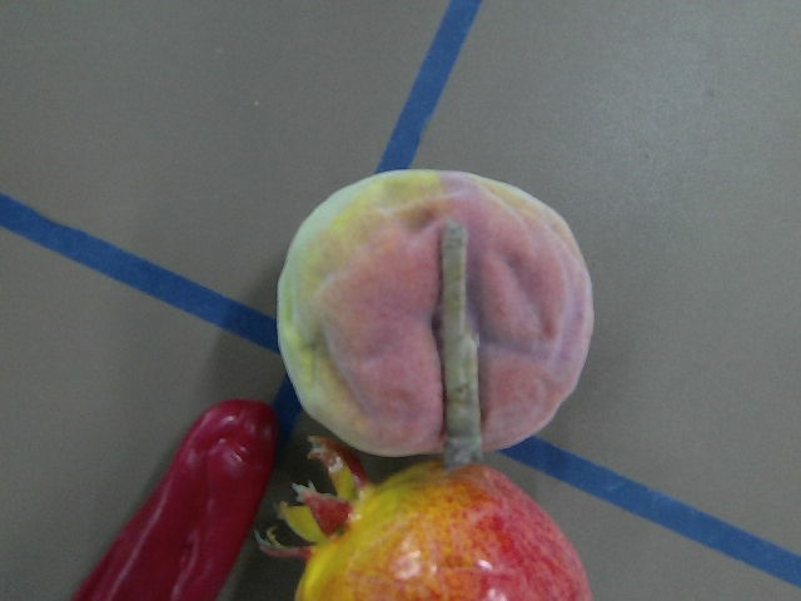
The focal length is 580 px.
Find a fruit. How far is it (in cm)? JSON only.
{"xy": [359, 341], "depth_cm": 12.7}
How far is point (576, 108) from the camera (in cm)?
19.9
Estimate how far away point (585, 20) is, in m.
0.200
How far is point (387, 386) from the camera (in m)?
0.127
